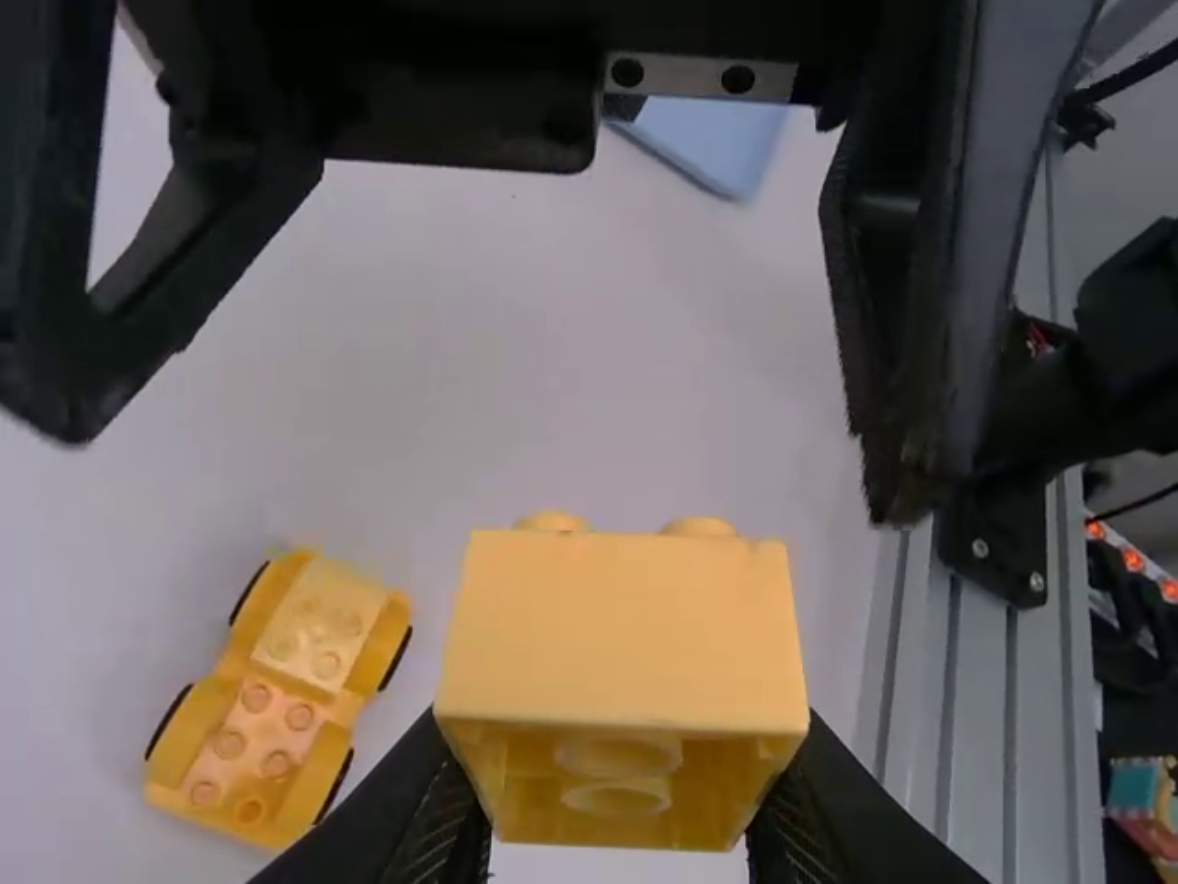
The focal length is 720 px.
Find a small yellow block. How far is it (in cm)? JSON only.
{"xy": [619, 708], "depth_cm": 6.2}
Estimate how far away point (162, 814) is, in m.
0.238
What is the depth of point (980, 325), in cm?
6.4
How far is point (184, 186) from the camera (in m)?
0.105
